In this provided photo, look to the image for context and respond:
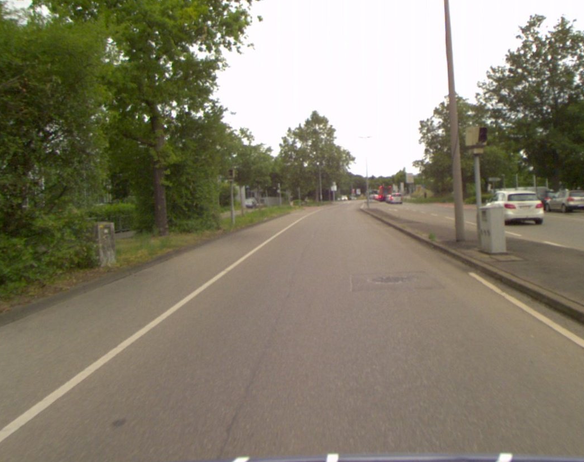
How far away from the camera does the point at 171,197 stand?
20.3m

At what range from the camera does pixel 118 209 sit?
2845 cm

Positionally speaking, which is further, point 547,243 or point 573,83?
point 573,83

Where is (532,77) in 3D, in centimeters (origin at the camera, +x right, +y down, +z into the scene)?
(1908, -1206, 3816)

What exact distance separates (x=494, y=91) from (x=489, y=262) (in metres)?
33.6

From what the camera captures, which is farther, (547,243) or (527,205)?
(527,205)

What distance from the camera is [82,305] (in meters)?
8.85

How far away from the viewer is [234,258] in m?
14.4

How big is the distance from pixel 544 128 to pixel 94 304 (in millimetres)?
40305

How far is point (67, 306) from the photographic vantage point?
8685mm

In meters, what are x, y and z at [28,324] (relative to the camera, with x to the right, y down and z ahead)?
(-3.63, 1.28, 7.60)

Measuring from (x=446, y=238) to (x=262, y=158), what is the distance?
21422 mm

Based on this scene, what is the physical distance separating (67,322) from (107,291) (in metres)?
2.31

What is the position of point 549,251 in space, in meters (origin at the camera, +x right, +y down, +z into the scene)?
(7.05, 0.54, 13.42)

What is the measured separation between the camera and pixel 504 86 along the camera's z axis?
40594mm

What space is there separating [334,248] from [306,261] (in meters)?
3.78

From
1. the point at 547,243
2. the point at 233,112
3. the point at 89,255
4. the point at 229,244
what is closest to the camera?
the point at 89,255

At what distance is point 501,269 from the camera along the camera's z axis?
10040mm

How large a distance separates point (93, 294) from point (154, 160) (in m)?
10.0

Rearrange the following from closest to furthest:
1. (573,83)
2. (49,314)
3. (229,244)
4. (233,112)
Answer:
(49,314) → (229,244) → (233,112) → (573,83)

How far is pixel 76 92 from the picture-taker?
31.7ft

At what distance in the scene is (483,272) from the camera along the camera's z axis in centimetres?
983

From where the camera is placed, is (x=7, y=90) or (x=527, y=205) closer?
(x=7, y=90)
